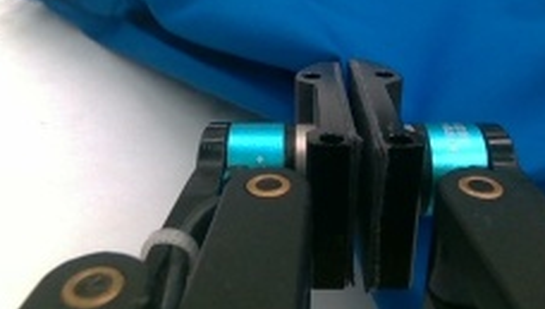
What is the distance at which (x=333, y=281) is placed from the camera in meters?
0.091

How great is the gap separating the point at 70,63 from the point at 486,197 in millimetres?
151

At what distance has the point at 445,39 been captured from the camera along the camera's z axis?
17.6cm

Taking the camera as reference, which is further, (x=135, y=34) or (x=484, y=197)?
(x=135, y=34)

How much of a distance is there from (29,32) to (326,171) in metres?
0.146

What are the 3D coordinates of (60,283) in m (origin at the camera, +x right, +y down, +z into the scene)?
(-0.023, 0.014, 0.060)

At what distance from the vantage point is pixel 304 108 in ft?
0.339

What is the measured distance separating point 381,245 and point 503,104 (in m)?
0.098

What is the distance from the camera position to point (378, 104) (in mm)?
93

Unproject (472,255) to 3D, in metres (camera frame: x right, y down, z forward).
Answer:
(0.025, 0.012, 0.064)

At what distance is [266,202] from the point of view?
72mm

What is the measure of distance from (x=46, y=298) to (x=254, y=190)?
2.9 cm

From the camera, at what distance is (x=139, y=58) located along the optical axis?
0.573ft

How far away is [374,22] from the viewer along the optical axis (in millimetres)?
178

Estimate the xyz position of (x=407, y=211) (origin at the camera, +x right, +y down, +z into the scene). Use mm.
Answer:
(22, 9, 84)

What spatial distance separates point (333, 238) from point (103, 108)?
0.354 feet

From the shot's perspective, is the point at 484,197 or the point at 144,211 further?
the point at 144,211

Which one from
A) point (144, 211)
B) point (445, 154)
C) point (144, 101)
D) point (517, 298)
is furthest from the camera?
point (144, 101)

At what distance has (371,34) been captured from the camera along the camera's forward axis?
0.574 feet

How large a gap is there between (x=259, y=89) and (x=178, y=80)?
3.3 cm

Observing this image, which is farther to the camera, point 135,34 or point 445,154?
point 135,34

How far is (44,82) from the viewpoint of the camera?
0.175m

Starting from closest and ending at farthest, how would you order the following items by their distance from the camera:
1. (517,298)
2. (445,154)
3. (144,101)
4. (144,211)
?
1. (517,298)
2. (445,154)
3. (144,211)
4. (144,101)
